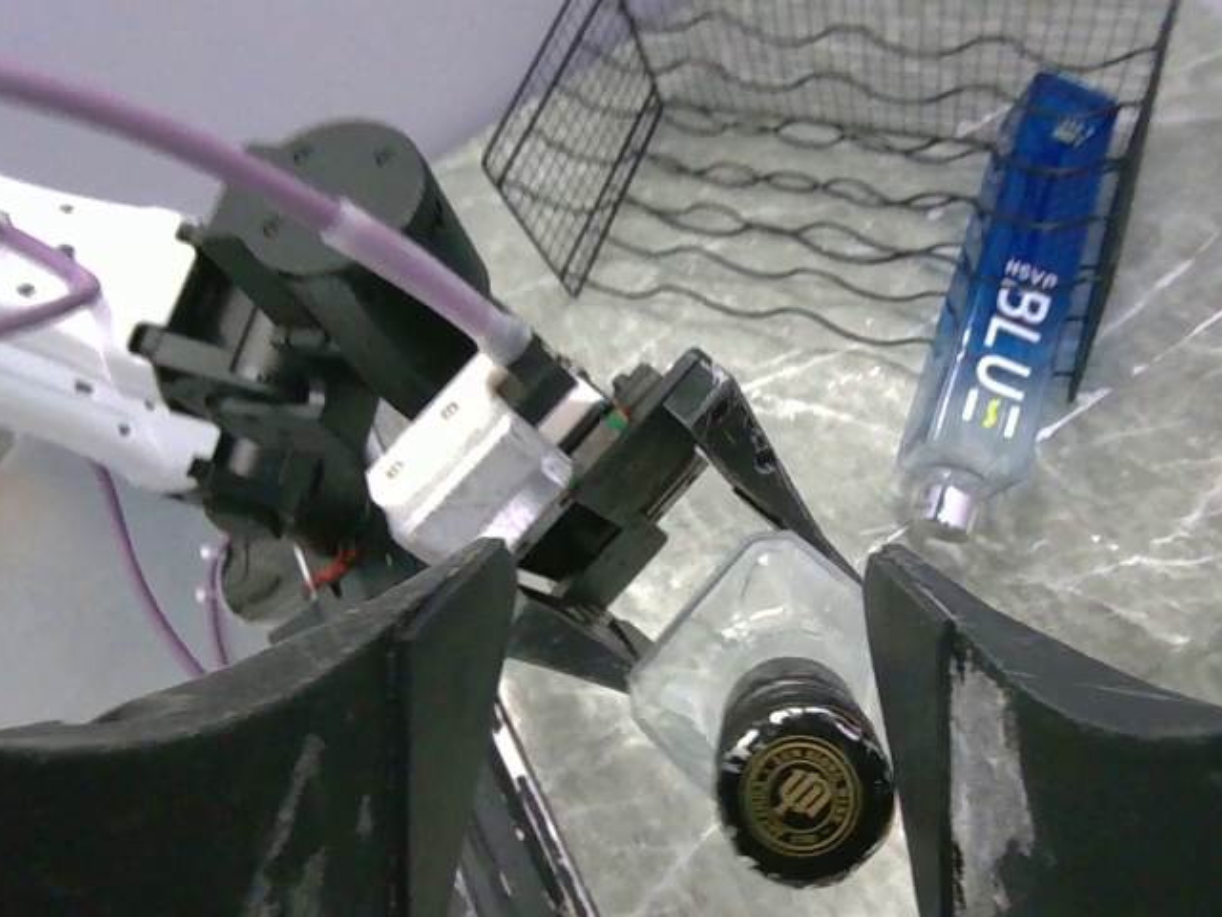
I'm curious how wide the label near column 799, row 791 is. In cm, please. A rough figure will do. Leave out the unit.
2
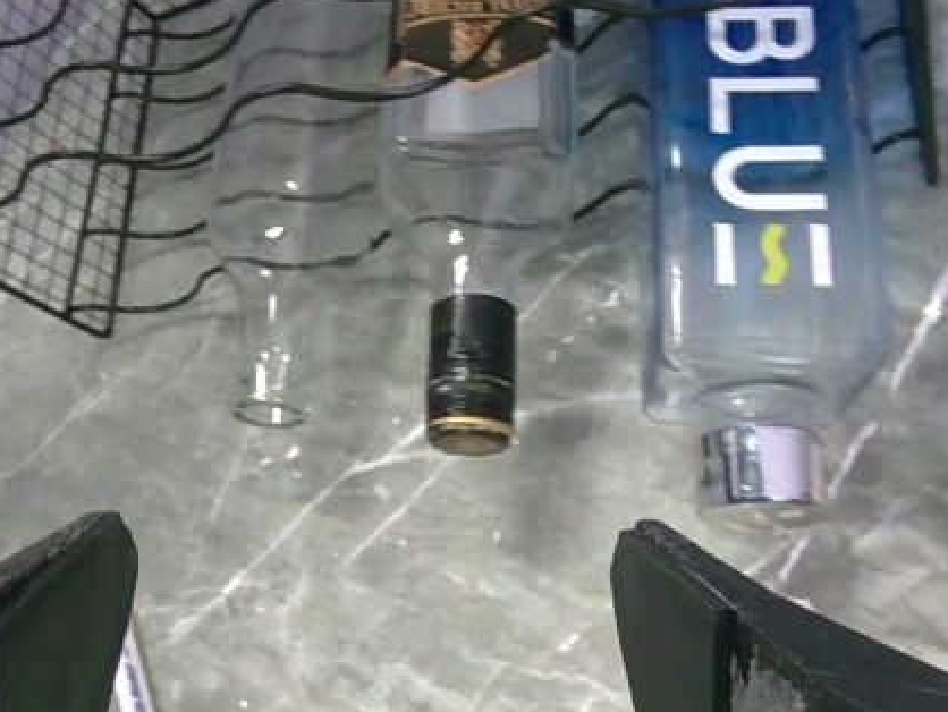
I'm curious how wide the black cap is. In cm, please. A rough figure will do. Leave out the unit.
3
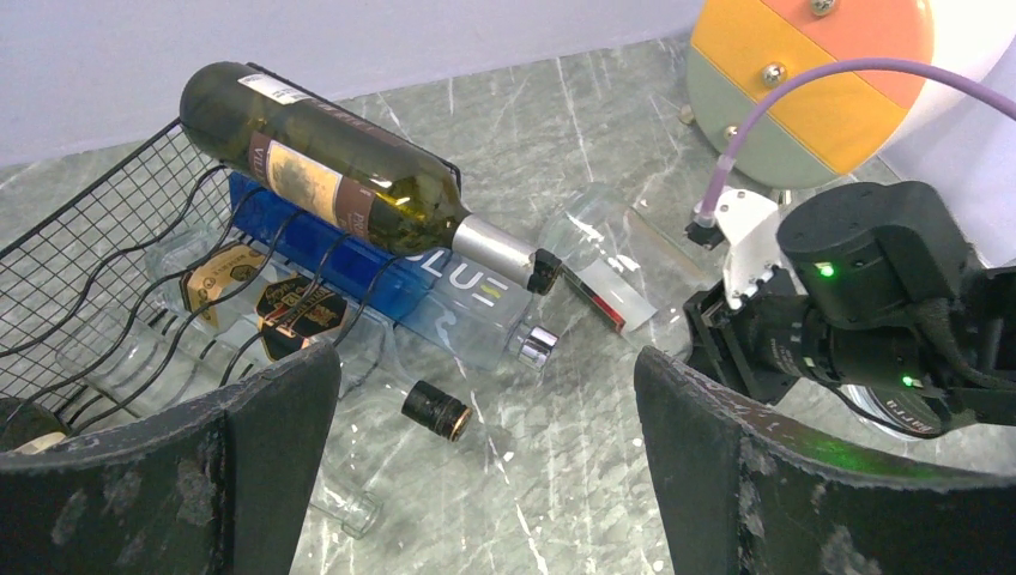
I'm curious how wide the dark green wine bottle near column 337, row 164 is. In cm, please. A rough figure will do. Leave out the unit.
7
